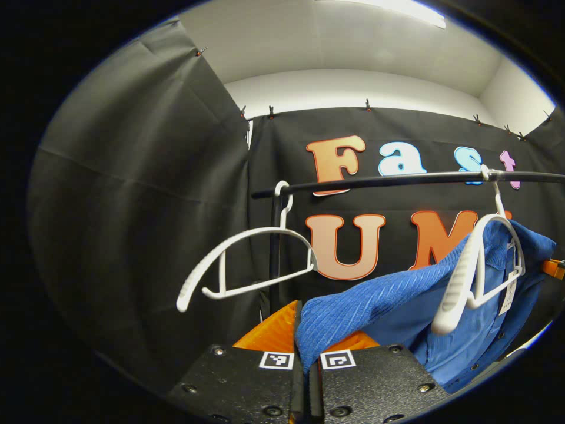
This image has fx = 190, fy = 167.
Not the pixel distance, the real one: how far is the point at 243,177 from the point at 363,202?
555 millimeters
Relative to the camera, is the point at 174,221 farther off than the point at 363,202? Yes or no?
No
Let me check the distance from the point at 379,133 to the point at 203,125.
767 millimeters
